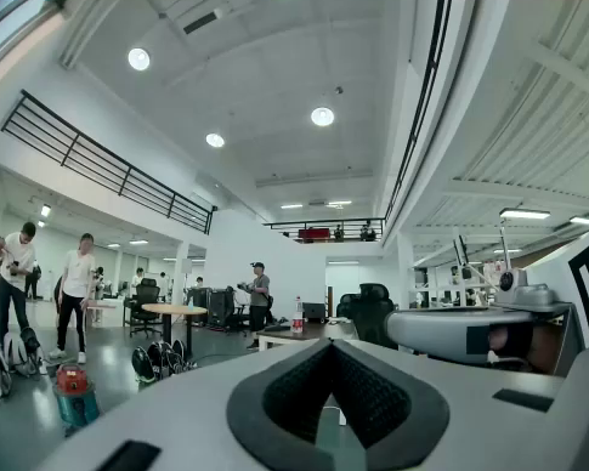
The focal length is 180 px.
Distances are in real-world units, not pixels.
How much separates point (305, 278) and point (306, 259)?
1.700ft

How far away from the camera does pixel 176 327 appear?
4022 mm

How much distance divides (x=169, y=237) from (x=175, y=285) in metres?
1.34

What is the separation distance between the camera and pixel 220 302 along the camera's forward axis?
4427mm

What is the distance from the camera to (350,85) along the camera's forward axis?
3.58m

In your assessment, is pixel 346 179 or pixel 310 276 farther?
pixel 346 179

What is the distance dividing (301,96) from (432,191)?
401.1cm

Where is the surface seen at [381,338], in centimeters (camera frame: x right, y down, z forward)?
(74.4, 90.7, 134.5)

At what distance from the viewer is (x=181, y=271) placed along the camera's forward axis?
15.154ft

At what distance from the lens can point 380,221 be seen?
5.91 meters

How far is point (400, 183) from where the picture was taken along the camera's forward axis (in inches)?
145.06

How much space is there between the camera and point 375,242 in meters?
5.70

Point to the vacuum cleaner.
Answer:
(74,395)

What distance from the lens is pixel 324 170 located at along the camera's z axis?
6.67 meters

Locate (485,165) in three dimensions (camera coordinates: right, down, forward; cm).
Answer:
(232.3, -95.6, 149.8)

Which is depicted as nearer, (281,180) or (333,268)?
(333,268)

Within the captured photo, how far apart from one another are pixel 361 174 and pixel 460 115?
5.94 meters

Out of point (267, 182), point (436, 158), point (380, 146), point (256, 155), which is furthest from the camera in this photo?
point (267, 182)
